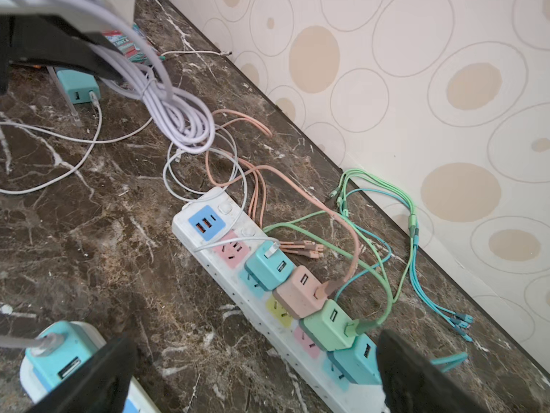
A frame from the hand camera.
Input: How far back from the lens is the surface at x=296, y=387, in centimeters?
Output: Estimated at 27.1cm.
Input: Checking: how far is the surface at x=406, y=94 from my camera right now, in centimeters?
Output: 41.0cm, roughly.
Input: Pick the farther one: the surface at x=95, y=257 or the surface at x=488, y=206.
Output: The surface at x=488, y=206 is further away.
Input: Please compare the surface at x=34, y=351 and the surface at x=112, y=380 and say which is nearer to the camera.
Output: The surface at x=112, y=380 is closest.
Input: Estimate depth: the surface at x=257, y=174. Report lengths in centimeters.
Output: About 39.0cm.
